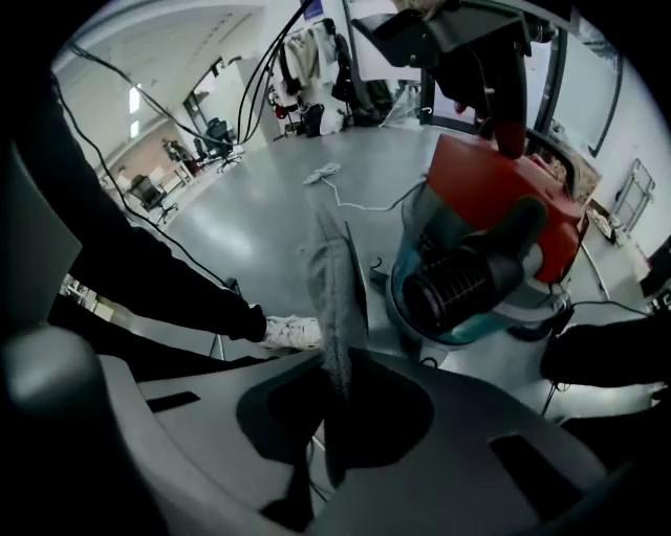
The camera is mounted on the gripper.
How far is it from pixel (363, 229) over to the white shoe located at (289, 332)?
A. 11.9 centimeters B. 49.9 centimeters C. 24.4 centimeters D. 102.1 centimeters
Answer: B
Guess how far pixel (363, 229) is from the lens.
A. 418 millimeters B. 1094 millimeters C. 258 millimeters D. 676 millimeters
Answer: D
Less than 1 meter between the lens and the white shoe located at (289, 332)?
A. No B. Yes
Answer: B
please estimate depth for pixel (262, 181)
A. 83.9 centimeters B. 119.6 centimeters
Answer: B
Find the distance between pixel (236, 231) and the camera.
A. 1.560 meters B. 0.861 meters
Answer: B
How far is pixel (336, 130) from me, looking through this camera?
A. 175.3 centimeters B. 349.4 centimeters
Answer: A
